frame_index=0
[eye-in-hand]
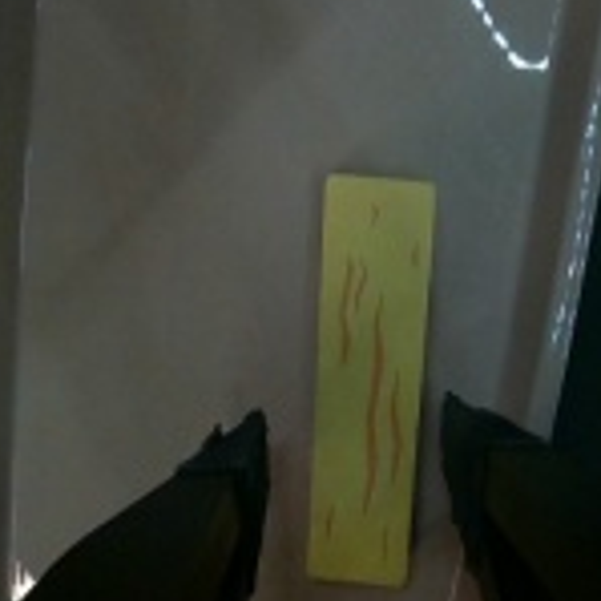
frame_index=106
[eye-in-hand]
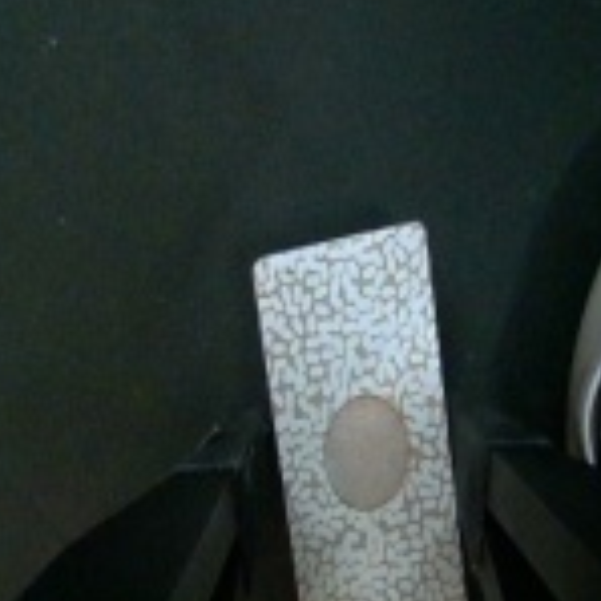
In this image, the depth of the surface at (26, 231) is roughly 0.14 m.
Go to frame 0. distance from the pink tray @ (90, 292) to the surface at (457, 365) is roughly 0.09 m
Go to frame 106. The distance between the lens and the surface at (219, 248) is 0.14 m.
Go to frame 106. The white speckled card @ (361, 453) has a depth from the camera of 0.12 m.
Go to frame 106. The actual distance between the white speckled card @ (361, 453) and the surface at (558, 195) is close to 0.07 m.
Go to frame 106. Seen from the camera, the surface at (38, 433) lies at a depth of 0.14 m.
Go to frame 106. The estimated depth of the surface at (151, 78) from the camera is 0.14 m.
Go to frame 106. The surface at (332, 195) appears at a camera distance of 0.14 m.
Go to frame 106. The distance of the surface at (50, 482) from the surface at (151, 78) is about 0.07 m.
